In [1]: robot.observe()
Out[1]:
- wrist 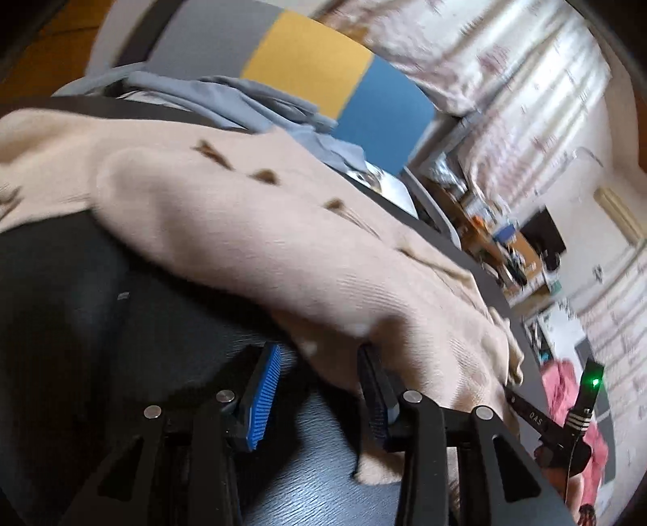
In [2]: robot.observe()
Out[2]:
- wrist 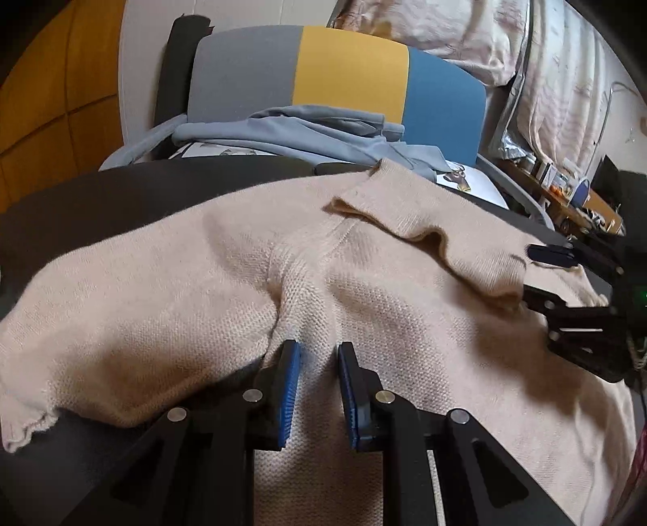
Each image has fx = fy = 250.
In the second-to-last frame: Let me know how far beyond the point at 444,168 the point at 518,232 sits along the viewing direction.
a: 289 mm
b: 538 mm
b: 538 mm
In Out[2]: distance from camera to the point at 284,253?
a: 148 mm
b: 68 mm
a: 148 mm
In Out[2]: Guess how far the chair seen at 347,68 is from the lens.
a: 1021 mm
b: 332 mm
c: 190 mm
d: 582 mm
d: 582 mm
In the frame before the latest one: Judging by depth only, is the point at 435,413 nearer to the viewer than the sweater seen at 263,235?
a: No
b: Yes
b: Yes
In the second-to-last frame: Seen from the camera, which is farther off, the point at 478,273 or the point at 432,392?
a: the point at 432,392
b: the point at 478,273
b: the point at 478,273
